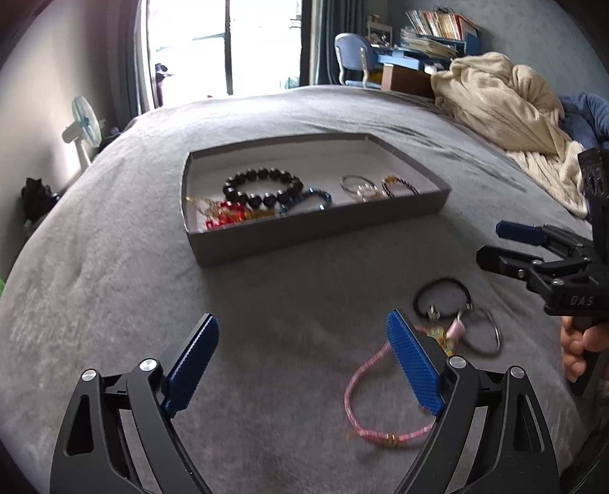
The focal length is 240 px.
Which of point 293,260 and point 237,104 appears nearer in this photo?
point 293,260

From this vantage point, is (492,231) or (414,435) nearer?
(414,435)

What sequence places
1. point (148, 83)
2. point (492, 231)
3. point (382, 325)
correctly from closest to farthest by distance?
point (382, 325), point (492, 231), point (148, 83)

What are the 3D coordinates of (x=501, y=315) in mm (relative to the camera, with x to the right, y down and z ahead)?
(176, 60, 151)

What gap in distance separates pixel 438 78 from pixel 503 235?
4.022 feet

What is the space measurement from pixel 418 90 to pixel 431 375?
141.6 cm

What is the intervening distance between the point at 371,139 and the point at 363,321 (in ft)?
1.066

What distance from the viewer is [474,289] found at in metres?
0.175

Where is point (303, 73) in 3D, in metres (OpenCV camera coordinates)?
(-0.005, -1.852, 2.045)

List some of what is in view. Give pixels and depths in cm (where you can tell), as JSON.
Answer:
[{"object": "pink cord bracelet", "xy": [366, 402]}, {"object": "grey bed", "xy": [111, 306], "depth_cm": 14.1}]

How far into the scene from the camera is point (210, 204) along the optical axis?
8.83 inches

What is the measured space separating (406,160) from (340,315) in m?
0.266

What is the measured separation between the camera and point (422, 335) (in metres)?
0.086

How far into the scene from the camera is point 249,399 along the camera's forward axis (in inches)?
4.26

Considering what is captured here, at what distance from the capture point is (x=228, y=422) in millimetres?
96

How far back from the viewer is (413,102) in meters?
0.923

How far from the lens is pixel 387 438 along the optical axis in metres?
0.087

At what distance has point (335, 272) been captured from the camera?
185 millimetres
